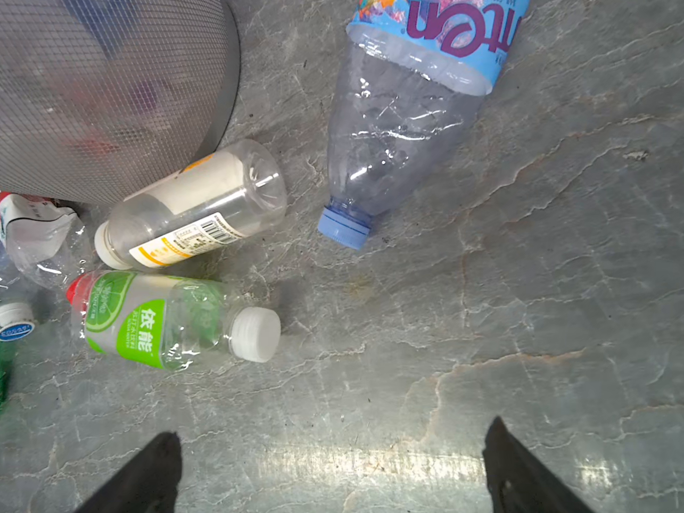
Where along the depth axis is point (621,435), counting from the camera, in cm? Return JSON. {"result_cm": 18.8}
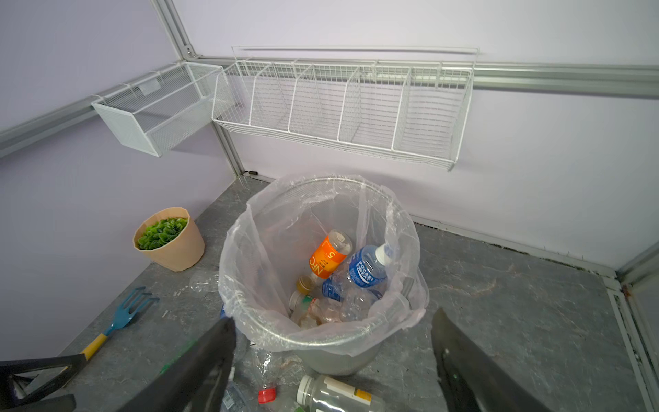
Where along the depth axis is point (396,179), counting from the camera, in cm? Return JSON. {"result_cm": 67.6}
